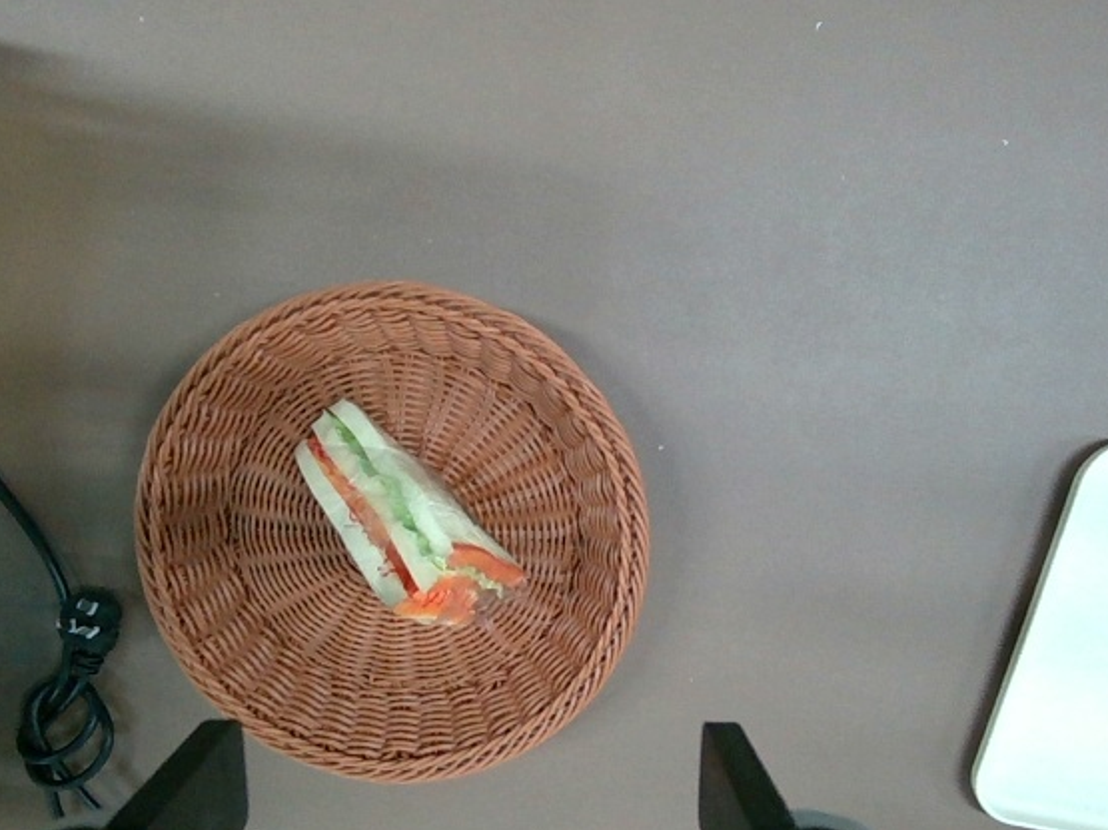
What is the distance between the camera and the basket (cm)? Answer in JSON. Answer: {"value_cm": 49.8}
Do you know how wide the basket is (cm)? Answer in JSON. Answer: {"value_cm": 29.1}
